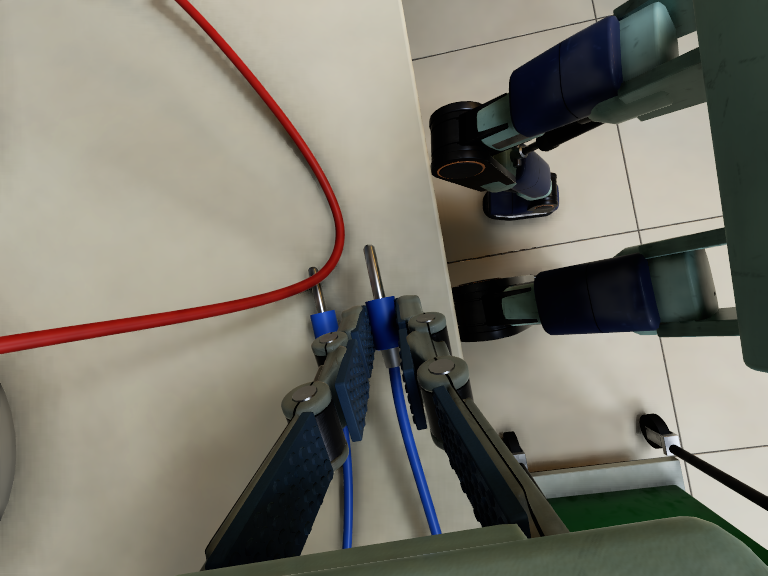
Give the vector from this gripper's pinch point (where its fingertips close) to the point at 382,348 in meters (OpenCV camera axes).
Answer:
(-0.001, 0.007, 0.010)

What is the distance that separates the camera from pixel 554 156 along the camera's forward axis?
96.0cm

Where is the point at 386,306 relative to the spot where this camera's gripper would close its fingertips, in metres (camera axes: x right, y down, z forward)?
(0.001, -0.015, 0.010)

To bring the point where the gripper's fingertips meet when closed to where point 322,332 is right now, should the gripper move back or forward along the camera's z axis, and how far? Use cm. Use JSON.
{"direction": "forward", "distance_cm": 4.6}

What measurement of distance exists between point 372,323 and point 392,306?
1.4 cm

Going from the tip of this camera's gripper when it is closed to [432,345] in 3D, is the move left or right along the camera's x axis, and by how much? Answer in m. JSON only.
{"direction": "right", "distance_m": 0.018}

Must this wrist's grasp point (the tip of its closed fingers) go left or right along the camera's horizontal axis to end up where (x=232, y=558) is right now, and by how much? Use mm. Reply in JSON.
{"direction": "left", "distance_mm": 29}

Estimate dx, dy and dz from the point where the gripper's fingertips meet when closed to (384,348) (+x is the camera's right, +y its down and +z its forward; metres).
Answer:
(0.000, 0.006, 0.009)

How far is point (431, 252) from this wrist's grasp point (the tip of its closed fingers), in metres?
0.08

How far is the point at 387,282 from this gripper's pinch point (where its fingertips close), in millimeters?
66

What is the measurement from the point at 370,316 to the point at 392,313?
1.2 centimetres

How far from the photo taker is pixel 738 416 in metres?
0.90

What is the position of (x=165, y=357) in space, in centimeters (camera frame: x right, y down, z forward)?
(-15.0, 4.8, 24.1)

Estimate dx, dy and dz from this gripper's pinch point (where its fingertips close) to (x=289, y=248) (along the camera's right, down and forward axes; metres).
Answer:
(-0.064, -0.051, 0.067)

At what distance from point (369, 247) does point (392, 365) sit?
0.205ft

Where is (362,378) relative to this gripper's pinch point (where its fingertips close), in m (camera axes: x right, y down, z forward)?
(-0.009, 0.012, -0.028)

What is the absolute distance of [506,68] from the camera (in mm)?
980

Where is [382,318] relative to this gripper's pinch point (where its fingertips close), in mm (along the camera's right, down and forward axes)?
(-1, -9, 10)

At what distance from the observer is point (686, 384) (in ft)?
2.98

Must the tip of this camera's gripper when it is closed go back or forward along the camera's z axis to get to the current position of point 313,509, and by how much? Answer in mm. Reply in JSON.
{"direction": "back", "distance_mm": 73}
